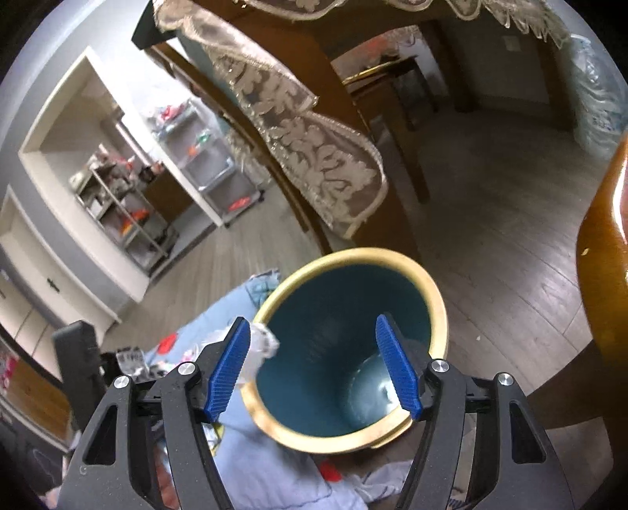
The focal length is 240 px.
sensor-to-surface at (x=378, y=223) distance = 13.2 inches
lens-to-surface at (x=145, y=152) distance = 122.2 inches
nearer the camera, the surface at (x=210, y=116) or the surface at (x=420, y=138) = the surface at (x=420, y=138)
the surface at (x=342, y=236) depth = 13.8 inches
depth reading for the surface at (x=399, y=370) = 3.3 inches
